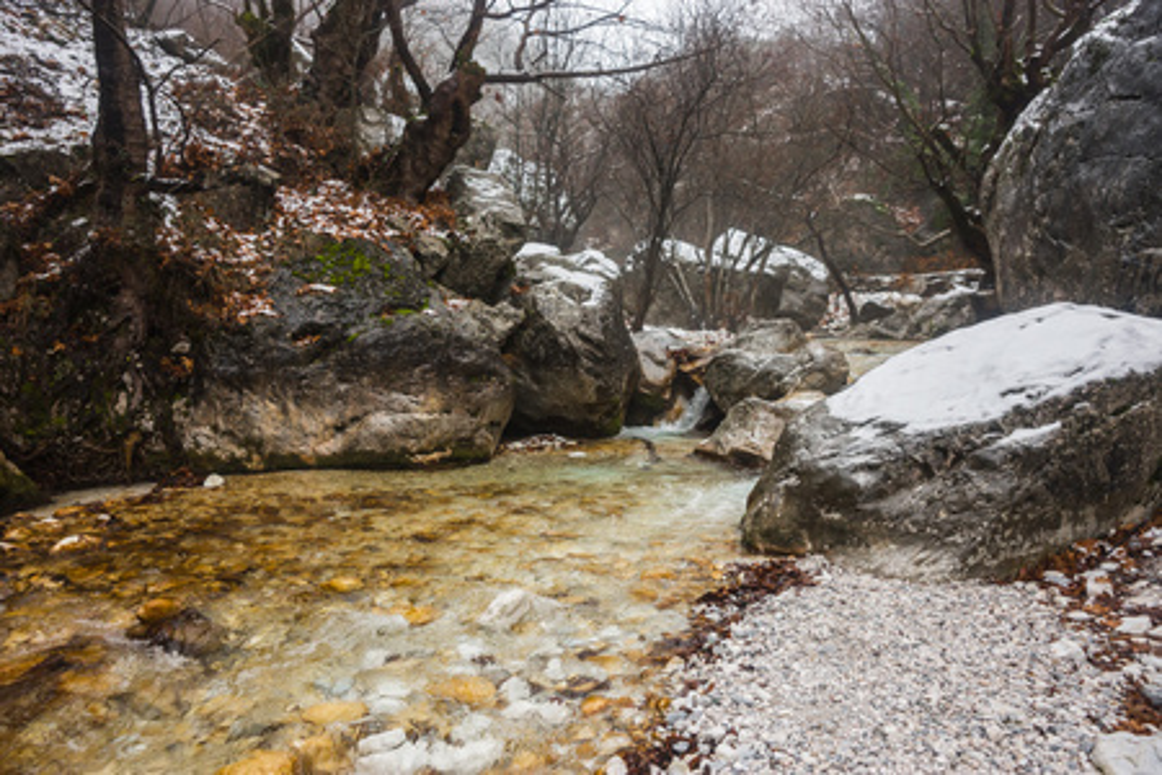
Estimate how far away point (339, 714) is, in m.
2.143
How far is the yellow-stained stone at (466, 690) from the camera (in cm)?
229.9
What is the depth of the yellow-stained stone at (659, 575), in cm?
345.6
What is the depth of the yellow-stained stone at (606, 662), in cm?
247.9
